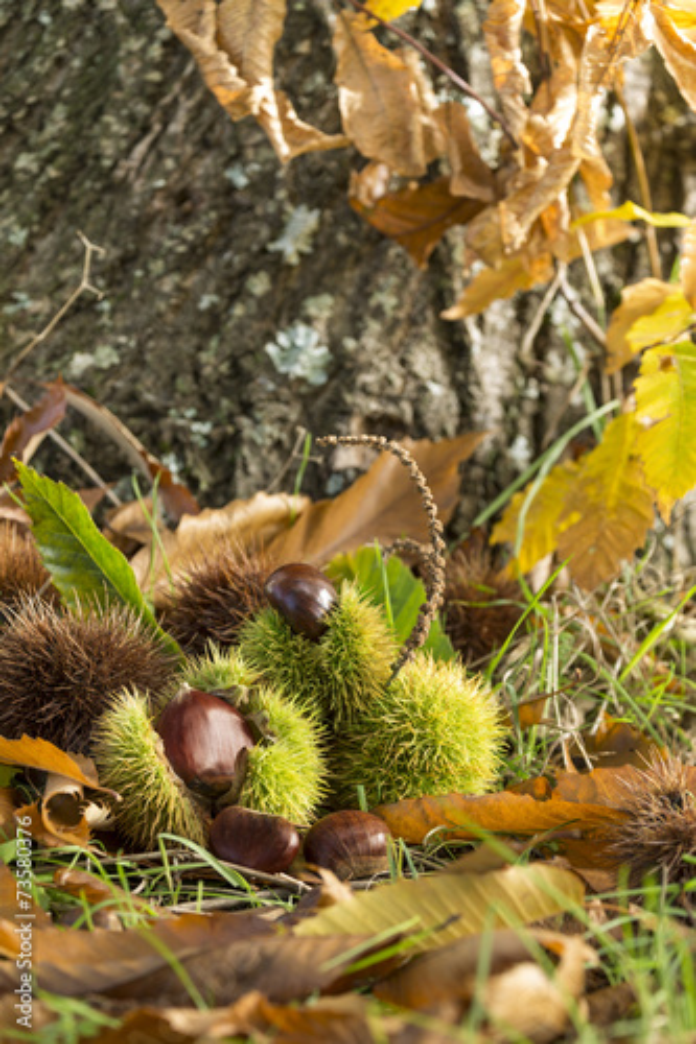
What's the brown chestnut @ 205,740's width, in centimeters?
3.0 centimeters
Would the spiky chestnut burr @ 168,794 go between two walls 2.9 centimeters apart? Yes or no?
No
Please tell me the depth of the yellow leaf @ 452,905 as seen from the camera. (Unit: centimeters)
34.7 centimeters
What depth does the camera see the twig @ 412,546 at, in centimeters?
45.3 centimeters
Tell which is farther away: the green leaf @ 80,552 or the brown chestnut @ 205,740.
The green leaf
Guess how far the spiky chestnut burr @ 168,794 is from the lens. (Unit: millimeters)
403 millimeters
